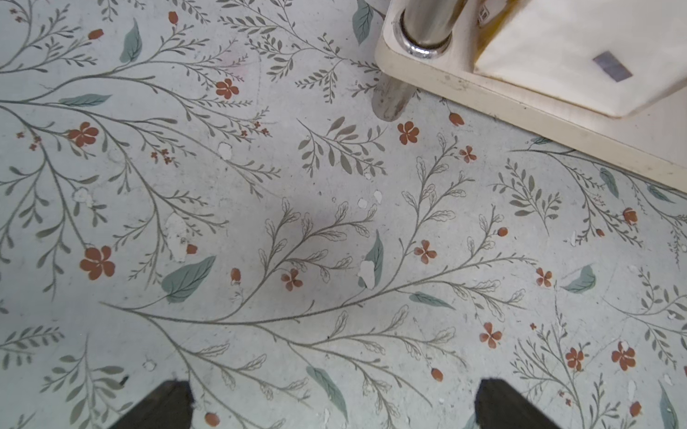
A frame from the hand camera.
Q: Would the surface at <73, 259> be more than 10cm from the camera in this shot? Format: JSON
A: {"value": true}
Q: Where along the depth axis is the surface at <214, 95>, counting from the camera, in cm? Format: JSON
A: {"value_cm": 20.6}
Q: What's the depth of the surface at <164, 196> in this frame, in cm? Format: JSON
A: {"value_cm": 18.6}
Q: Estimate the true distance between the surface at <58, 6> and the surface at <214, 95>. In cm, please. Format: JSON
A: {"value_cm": 11.7}
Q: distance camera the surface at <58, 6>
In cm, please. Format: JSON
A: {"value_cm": 20.7}
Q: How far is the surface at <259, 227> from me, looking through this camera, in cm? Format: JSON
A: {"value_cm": 18.9}
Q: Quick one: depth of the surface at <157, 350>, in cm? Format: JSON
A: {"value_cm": 16.6}
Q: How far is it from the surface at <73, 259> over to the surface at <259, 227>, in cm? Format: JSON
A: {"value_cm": 10.1}
